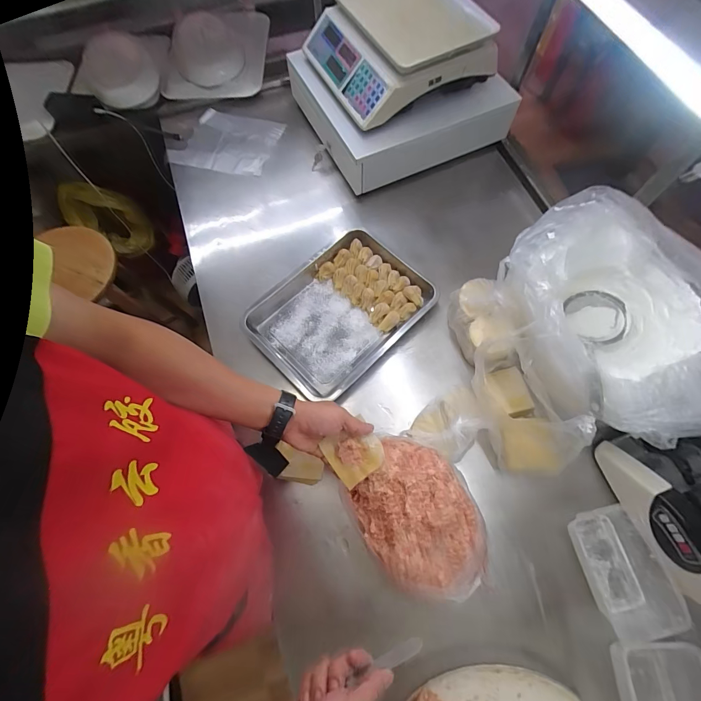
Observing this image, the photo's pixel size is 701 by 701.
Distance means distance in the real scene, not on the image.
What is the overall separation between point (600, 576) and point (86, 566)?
68.1cm

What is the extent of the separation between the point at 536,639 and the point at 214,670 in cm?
111.1

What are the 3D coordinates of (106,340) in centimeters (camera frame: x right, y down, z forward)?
(-26.4, -1.1, 38.7)

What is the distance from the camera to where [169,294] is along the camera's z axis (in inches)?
54.09

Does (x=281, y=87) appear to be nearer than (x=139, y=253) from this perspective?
Yes

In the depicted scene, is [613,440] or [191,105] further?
[191,105]

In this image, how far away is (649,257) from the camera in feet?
1.851

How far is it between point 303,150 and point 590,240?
26.67 inches

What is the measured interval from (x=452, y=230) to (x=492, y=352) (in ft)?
1.243

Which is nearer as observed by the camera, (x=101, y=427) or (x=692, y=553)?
(x=101, y=427)

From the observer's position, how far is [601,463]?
60.2cm

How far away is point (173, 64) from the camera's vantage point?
40.09 inches

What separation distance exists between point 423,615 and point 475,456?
26.2 cm

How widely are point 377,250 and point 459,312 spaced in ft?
0.746

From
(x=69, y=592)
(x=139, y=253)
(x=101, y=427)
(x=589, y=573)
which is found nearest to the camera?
(x=69, y=592)

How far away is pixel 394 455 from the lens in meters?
0.572

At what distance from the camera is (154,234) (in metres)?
1.280

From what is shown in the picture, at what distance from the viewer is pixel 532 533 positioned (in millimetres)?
606

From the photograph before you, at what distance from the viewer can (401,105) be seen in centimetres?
72.0

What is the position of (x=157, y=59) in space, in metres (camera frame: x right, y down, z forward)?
(-0.549, -0.829, 1.021)

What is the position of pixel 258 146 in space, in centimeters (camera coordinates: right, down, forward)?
(-23.1, -51.2, 89.8)

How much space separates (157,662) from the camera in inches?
10.25

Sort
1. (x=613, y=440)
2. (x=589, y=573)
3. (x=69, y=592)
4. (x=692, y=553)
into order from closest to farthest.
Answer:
1. (x=69, y=592)
2. (x=692, y=553)
3. (x=589, y=573)
4. (x=613, y=440)
